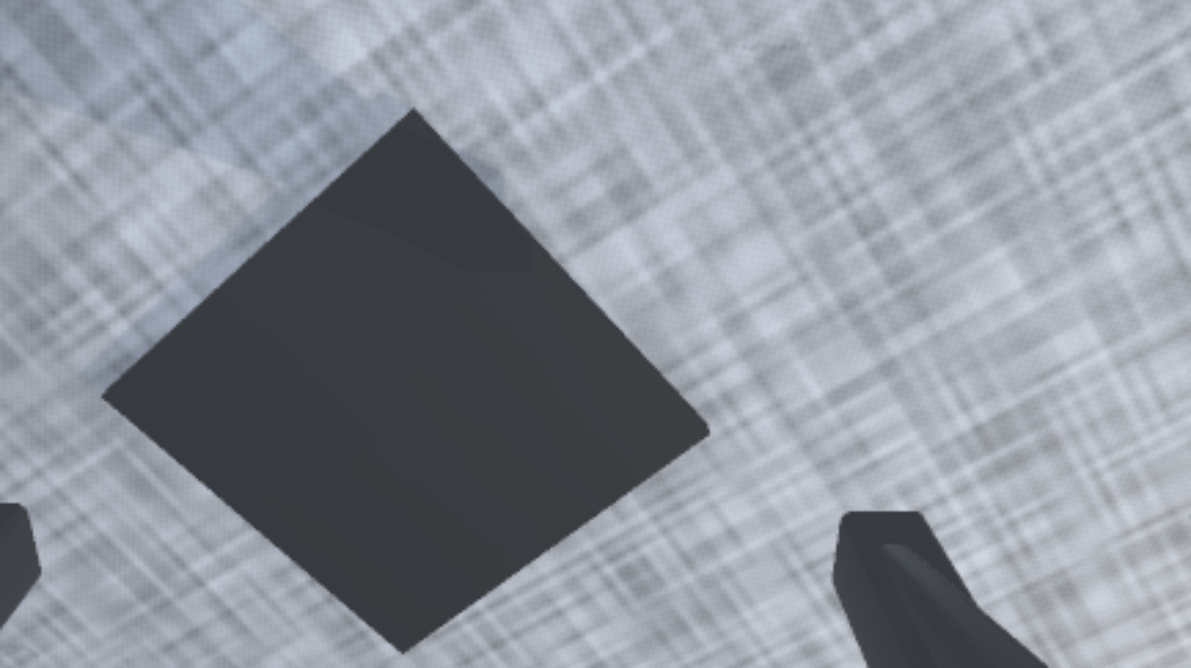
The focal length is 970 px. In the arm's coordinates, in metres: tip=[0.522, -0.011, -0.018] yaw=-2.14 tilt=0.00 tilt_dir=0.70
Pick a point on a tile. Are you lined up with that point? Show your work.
Tile: at (408, 391)
Going straight down, the gripper lands at: (460, 389)
Error right in the picture: about -0.009 m
Error up in the picture: about -0.001 m
Picture right, in the arm's axes = (cos(yaw), sin(yaw)) = (cos(-2.14), sin(-2.14)) = (-0.539, -0.842)
Picture up, in the arm's axes = (-sin(yaw), cos(yaw)) = (0.842, -0.539)
Move = error right * picture right + error up * picture up = -0.009 * (-0.539, -0.842) + (-0.001) * (0.842, -0.539) = (0.004, 0.008) m
Target = tip + move = (0.522, -0.011) + (0.004, 0.008) = (0.526, -0.003) m
Length of the move = sqrt(0.004^2 + 0.008^2) = 0.009 m
Lined up (within 0.02 m)? 0.009 < 0.02, so yes
